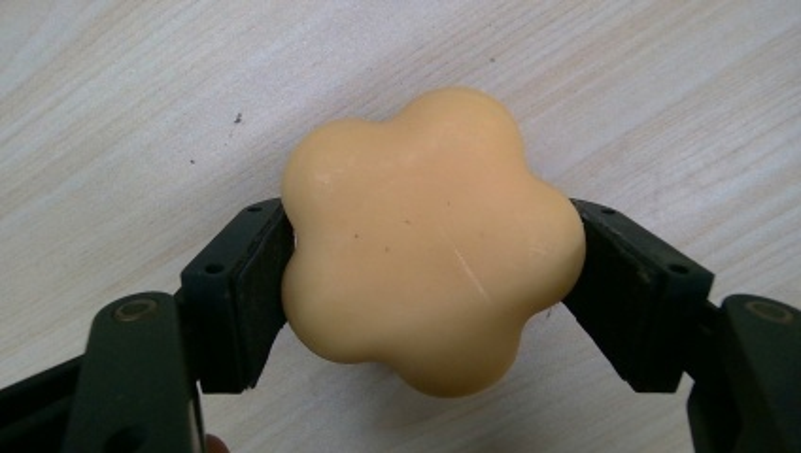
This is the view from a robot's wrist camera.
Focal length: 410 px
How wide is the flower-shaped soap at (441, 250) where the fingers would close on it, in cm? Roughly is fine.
6 centimetres
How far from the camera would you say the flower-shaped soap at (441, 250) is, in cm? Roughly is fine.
8 centimetres
